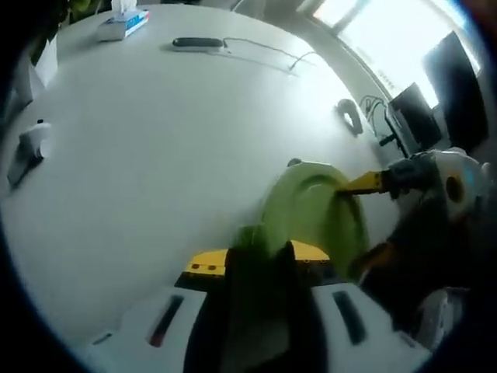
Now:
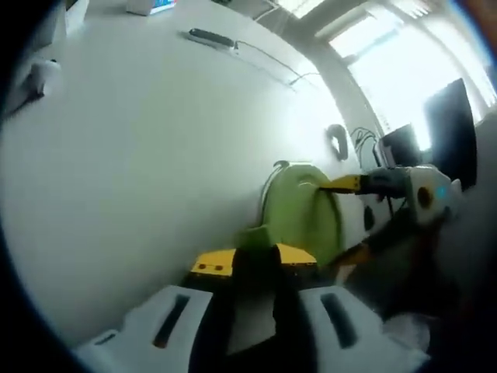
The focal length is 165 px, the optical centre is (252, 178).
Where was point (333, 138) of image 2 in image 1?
[344, 114]
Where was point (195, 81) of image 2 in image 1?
[195, 94]
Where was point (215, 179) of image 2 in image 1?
[241, 190]
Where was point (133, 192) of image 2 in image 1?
[165, 224]
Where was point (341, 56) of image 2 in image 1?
[329, 26]
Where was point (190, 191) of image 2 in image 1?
[220, 208]
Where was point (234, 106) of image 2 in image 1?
[241, 110]
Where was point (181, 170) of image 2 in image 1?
[206, 190]
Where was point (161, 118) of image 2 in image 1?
[172, 143]
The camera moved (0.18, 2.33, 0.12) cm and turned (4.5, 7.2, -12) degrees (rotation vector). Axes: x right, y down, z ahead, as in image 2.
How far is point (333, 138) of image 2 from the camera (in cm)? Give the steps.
Same point in image 1: (344, 114)
Lens distortion: too large to triangulate
Estimated depth: about 52.6 cm
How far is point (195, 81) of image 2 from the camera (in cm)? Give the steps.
Same point in image 1: (195, 94)
Lens distortion: too large to triangulate
Estimated depth: about 22.3 cm
